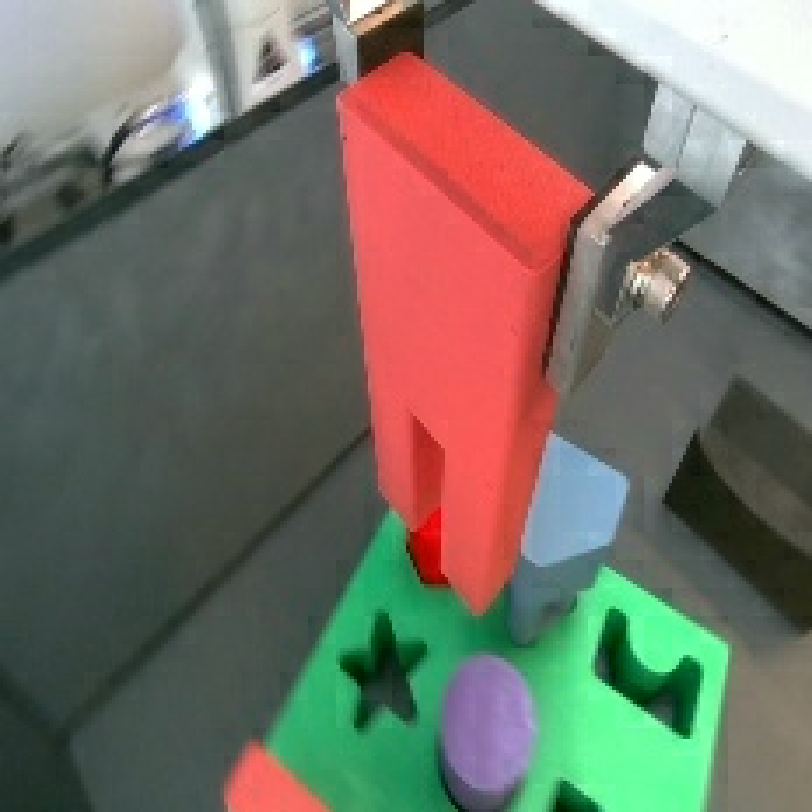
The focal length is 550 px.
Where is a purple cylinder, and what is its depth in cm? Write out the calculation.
Location: (488, 733)
Edges: (439, 731), (533, 731)
Apparent size = 533 - 439 = 94 px
Actual size ≈ 4.8 cm
Distance = focal length · actual size / apparent size = 550 · 4.8 / 94 = 28.1 cm
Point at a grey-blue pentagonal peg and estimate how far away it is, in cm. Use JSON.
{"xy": [572, 516], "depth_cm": 28.1}
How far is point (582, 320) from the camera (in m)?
0.120
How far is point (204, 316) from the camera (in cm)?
41.1
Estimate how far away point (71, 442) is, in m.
0.367
